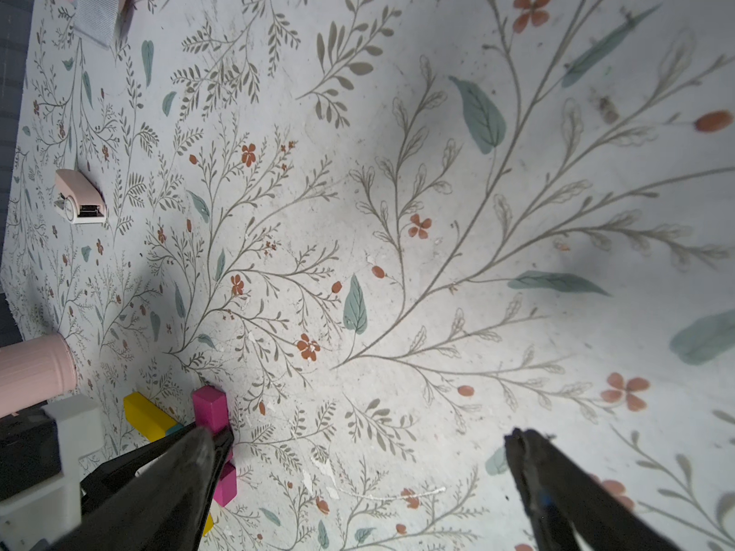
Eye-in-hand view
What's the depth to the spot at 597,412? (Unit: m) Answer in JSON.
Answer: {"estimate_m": 0.127}
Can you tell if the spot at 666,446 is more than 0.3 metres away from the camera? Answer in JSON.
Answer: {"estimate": false}
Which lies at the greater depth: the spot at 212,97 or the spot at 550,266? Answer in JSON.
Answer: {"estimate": "spot at 212,97"}
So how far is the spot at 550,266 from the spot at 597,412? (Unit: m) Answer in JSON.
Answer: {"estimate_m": 0.060}
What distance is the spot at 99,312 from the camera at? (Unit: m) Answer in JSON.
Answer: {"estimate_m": 0.388}
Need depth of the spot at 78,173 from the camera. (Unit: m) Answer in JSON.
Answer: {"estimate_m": 0.336}
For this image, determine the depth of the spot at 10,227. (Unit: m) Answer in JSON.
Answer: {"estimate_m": 0.529}
